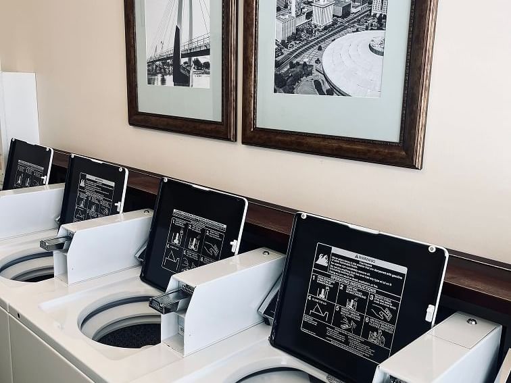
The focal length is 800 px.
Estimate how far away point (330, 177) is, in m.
3.120
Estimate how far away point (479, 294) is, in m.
2.499
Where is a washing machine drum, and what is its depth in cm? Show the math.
Position in the image: (124, 323)
Opposite edges: (80, 325), (160, 323)
Span in pixels = sqrt((160 - 80)**2 + (325 - 323)**2) = 80 px
Real span ~ 32.6 cm
Depth = focal length * real span / span in pixels = 800 * 32.6 / 80 = 326.0 cm
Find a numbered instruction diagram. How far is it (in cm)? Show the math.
Position in the image: (354, 301)
Opposite edges: (326, 244), (381, 361)
Span in pixels = sqrt((381 - 326)**2 + (361 - 244)**2) = 129 px
Real span ~ 43.7 cm
Depth = focal length * real span / span in pixels = 800 * 43.7 / 129 = 271.0 cm
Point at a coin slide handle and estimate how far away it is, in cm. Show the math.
Position in the image: (169, 301)
Opposite edges: (149, 307), (190, 294)
Span in pixels = sqrt((190 - 149)**2 + (307 - 294)**2) = 43 px
Real span ~ 14.7 cm
Depth = focal length * real span / span in pixels = 800 * 14.7 / 43 = 273.5 cm
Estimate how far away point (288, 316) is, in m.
2.872
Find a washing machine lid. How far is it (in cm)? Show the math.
Position in the image: (191, 230)
Opposite edges: (140, 275), (233, 194)
Span in pixels = sqrt((233 - 140)**2 + (275 - 194)**2) = 123 px
Real span ~ 51.1 cm
Depth = focal length * real span / span in pixels = 800 * 51.1 / 123 = 332.4 cm
